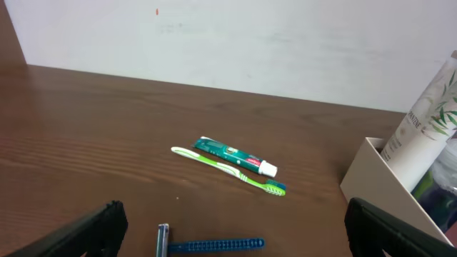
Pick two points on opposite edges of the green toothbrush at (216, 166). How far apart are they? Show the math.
Physical size ≈ 18.6 cm
Opposite edges: (172, 151), (285, 191)
Size in pixels = √((285 − 172)² + (191 − 151)²) = 120 px
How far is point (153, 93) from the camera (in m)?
0.55
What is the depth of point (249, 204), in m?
0.30
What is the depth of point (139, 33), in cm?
55.7
